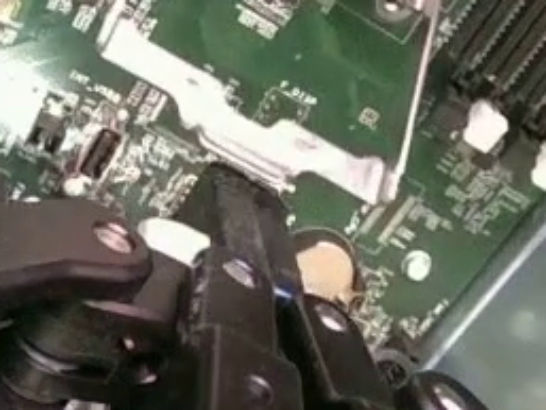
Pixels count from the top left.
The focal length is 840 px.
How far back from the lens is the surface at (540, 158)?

The distance between the lens and the surface at (540, 158) is 0.21 meters.

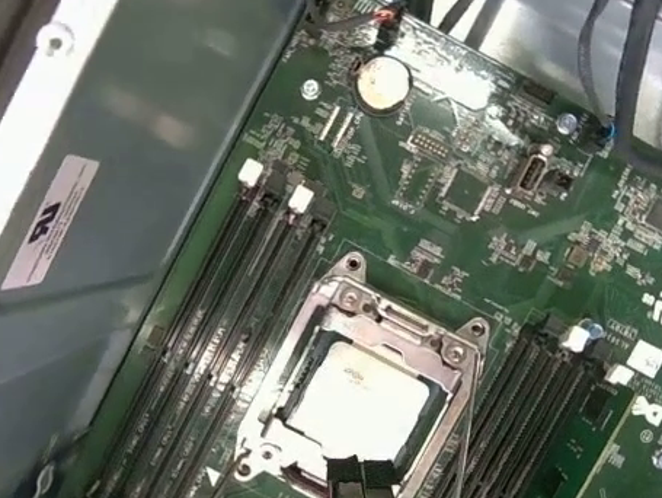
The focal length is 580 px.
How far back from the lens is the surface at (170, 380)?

The distance between the lens and the surface at (170, 380) is 0.23 meters.

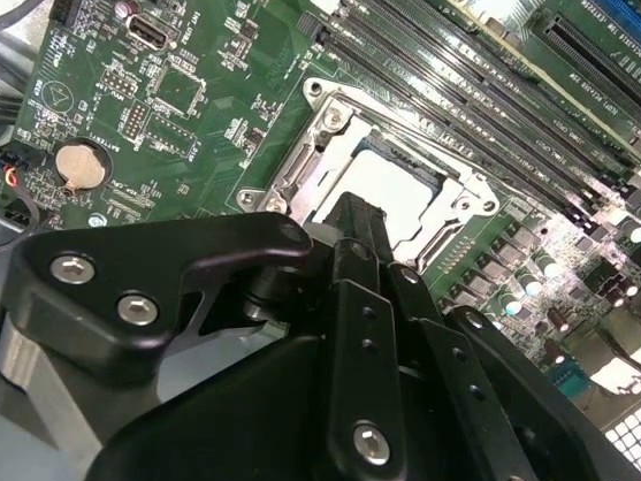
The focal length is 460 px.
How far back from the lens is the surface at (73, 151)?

The distance between the lens and the surface at (73, 151) is 0.19 meters.

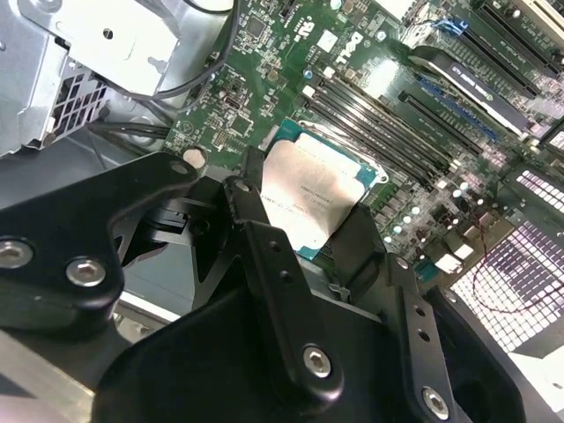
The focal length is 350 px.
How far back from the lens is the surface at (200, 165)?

The distance between the lens and the surface at (200, 165) is 0.32 meters.

